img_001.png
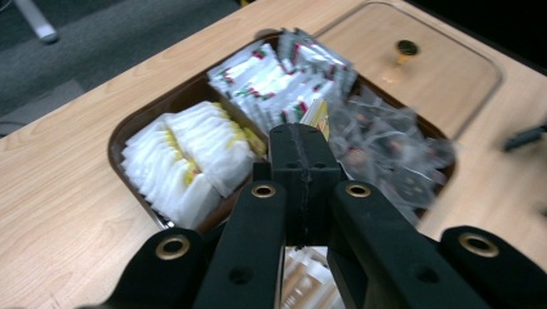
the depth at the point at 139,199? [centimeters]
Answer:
Estimated at 24.2 centimetres.
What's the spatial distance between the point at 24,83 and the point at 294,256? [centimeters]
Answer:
Roughly 148.6 centimetres in a straight line.
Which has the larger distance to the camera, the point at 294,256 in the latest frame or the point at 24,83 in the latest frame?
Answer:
The point at 24,83 in the latest frame is further away.
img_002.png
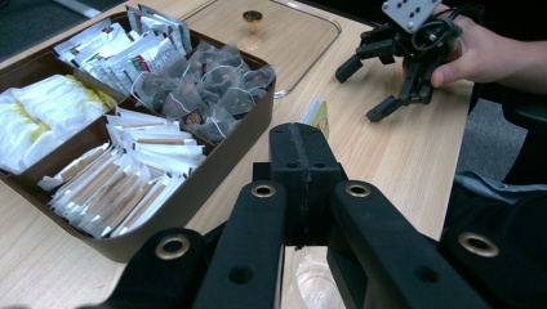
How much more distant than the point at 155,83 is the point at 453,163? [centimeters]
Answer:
By about 4.9 centimetres.
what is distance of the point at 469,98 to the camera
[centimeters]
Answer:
Roughly 41.3 centimetres from the viewpoint.
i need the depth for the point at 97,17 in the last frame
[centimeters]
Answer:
About 47.7 centimetres.
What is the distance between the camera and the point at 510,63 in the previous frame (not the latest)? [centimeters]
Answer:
It's roughly 42.5 centimetres from the lens.
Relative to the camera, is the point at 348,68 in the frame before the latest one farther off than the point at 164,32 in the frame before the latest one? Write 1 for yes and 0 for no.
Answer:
0
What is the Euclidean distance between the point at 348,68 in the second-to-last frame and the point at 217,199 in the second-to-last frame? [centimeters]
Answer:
My estimate is 19.4 centimetres.
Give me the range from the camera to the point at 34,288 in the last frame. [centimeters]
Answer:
I'd say 23.3 centimetres.
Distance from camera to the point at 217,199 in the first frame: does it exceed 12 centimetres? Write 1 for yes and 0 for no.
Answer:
1
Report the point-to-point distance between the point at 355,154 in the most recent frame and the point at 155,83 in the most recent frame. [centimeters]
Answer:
Approximately 23.8 centimetres.
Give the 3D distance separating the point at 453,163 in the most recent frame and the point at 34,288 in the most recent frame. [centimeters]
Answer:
Estimated: 44.6 centimetres.
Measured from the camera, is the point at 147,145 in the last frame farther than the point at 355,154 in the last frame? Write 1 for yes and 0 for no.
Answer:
0
